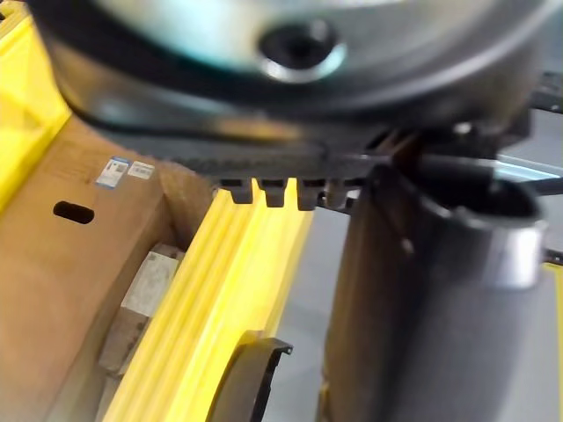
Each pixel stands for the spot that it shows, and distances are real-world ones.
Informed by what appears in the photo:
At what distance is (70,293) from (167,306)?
0.29 m

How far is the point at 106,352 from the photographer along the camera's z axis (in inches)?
15.62

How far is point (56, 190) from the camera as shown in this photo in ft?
1.47

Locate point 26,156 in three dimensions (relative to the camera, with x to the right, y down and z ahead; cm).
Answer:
(-45.1, -11.8, 43.8)

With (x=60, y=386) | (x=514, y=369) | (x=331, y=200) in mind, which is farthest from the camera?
(x=60, y=386)

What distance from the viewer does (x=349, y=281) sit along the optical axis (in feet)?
0.21

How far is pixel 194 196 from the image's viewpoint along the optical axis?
452 millimetres

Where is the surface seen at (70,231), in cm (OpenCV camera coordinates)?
(-36.1, 1.0, 42.5)

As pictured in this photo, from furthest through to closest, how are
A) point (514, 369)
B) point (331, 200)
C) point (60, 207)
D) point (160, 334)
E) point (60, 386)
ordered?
point (60, 207) → point (60, 386) → point (160, 334) → point (331, 200) → point (514, 369)

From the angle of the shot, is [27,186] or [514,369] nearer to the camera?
[514,369]

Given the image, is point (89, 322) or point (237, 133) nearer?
point (237, 133)

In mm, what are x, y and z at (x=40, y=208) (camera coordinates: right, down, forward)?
(-421, -28, 433)

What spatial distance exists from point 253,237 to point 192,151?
0.21m

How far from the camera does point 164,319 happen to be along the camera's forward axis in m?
0.22

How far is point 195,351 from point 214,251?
0.267 feet

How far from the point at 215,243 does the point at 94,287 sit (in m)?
0.29

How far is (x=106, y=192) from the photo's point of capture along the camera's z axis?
456mm

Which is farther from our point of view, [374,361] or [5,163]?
[5,163]

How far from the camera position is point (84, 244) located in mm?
419

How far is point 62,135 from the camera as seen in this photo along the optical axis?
0.48m

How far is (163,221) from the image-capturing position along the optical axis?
47.5 cm

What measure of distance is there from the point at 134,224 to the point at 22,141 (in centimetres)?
22.8
